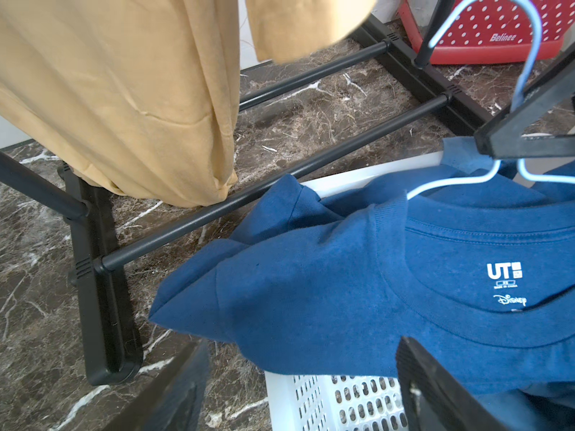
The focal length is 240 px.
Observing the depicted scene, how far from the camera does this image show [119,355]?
0.255 meters

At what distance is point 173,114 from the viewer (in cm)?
16.7

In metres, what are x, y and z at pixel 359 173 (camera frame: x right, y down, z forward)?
(0.071, -0.038, 0.233)

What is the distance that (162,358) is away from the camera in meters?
0.275

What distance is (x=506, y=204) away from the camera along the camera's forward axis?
0.614ft

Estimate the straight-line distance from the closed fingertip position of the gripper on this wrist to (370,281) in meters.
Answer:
0.091

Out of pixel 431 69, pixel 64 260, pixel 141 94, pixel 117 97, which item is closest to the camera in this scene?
pixel 141 94

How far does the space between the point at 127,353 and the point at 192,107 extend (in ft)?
0.801

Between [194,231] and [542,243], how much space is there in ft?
1.183

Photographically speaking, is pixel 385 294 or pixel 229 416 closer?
pixel 385 294

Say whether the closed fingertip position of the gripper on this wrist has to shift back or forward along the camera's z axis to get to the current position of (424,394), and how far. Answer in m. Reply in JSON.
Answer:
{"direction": "back", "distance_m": 0.022}

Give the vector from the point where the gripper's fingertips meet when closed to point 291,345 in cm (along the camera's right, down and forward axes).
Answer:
(-0.3, 3.5, 7.4)

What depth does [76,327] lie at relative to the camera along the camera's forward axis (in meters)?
0.297

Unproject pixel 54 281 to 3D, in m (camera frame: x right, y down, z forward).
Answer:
(-0.292, 0.078, 0.323)

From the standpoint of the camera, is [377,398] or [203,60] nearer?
[203,60]

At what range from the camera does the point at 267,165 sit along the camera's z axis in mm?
380

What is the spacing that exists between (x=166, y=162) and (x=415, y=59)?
429 mm

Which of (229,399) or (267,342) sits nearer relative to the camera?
(267,342)

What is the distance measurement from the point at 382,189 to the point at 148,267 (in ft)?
0.975

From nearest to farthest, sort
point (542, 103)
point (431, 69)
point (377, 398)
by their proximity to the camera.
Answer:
point (542, 103), point (377, 398), point (431, 69)

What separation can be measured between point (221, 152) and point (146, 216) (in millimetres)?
208

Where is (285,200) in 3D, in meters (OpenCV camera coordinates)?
(-0.001, -0.013, 0.219)

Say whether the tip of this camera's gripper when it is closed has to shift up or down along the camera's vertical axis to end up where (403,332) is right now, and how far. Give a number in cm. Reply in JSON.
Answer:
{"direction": "down", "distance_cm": 2.9}

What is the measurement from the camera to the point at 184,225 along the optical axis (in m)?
0.308

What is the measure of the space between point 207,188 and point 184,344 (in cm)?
16.9

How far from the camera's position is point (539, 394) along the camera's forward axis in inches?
6.78

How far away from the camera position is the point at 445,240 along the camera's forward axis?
0.182 meters
